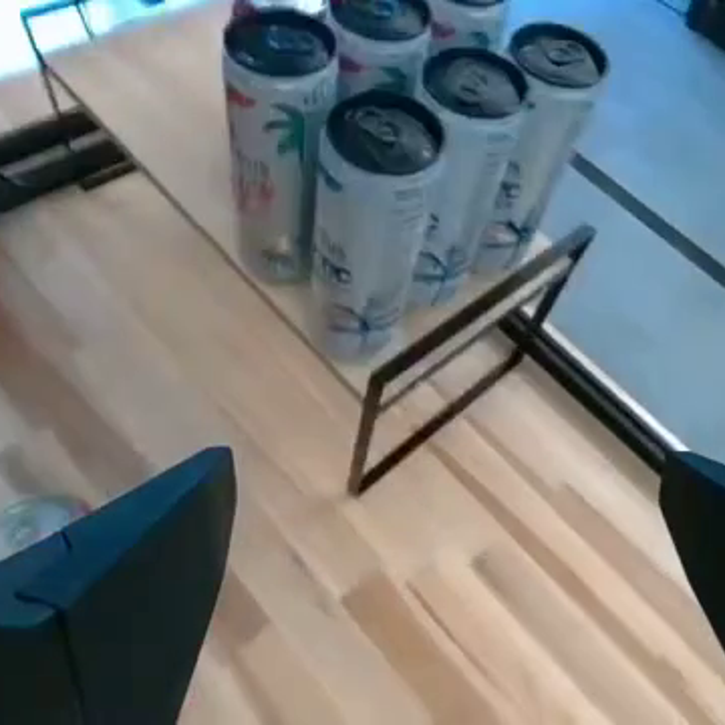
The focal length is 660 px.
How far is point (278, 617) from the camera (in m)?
0.46
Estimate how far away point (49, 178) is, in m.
0.62
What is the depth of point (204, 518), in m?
0.09
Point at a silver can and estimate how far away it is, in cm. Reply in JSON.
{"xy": [474, 91], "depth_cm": 31.8}
